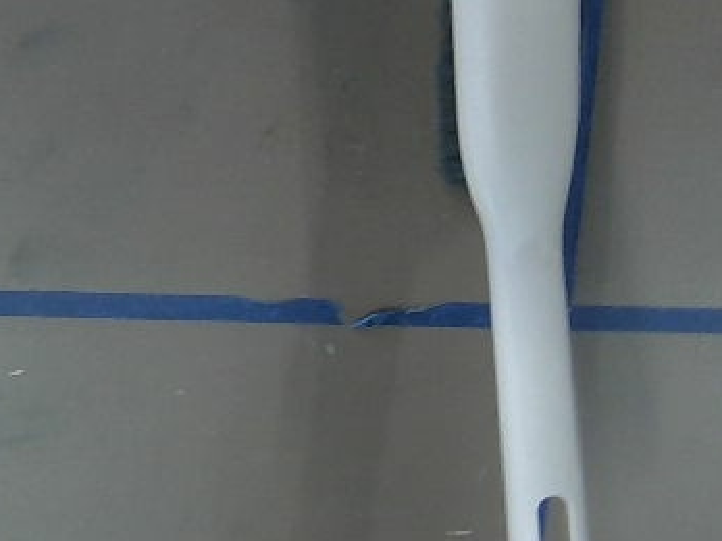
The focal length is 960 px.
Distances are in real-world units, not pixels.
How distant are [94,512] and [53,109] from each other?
0.158 metres

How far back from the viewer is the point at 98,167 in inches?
13.71

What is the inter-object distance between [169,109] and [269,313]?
0.277 ft

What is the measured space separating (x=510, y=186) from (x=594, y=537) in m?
0.167

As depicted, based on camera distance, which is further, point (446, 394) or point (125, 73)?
point (446, 394)

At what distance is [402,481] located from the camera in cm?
38.5

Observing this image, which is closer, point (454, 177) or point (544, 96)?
point (544, 96)

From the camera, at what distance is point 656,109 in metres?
0.371

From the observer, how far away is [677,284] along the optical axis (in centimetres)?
38.5

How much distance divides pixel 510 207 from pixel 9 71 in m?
0.182

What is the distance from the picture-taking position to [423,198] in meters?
0.366

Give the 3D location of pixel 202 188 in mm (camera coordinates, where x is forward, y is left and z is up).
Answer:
(355, 59, 31)

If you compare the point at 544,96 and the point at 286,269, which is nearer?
the point at 544,96

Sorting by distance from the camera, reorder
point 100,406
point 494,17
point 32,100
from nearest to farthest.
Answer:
point 494,17 < point 32,100 < point 100,406

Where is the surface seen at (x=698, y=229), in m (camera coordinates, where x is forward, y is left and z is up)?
(0.382, -0.127, 0.015)

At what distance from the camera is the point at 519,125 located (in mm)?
311

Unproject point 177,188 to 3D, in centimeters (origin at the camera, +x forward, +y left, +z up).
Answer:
(35.4, 6.8, 3.1)

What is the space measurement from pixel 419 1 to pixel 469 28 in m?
0.052

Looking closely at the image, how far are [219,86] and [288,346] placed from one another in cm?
10.1

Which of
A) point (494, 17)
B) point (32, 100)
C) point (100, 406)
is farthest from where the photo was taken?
point (100, 406)

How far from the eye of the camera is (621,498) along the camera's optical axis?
0.398 m

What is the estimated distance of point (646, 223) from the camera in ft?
1.243

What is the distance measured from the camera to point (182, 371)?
0.365 metres
